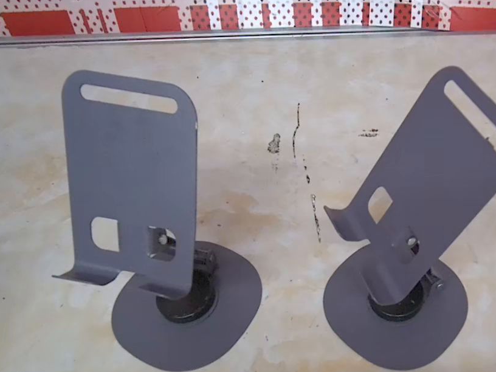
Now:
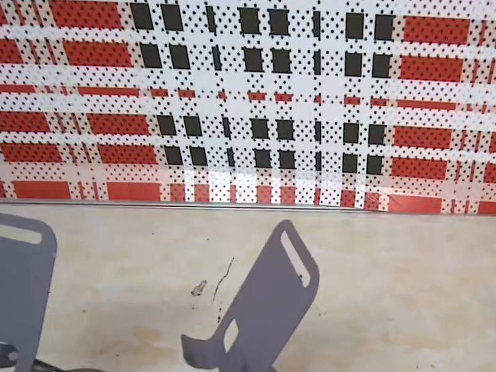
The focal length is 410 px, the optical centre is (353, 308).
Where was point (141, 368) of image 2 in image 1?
[248, 237]
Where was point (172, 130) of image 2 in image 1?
out of view
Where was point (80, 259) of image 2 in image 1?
hidden
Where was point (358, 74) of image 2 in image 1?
out of view
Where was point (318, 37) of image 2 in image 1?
out of view
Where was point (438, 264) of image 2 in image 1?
out of view
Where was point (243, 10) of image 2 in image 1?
out of view
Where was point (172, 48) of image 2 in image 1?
out of view
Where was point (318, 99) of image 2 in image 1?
out of view
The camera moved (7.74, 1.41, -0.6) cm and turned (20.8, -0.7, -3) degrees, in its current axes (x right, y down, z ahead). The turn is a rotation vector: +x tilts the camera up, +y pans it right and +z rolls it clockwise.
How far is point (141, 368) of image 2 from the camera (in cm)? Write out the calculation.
In image 1: (248, 237)
Lens distortion: small
With the camera's turn undone = (248, 237) rotated by (-20.8, 0.7, 3) degrees = (253, 382)
Disparity in x = 253 − 141 = 112 px
Pixels from centre = 253 − 353 = -100 px
Depth = (focal length × move right − pixels from centre × move ahead) / disparity = (410 × 7.74 − (-100) × (-0.6)) / 112 = (3173.4 − 60) / 112 = 3113.4 / 112 = 27.8 cm
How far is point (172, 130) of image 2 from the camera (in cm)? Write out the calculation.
In image 1: out of view, so can't triangulate
Estimated depth ≈ 48.9 cm
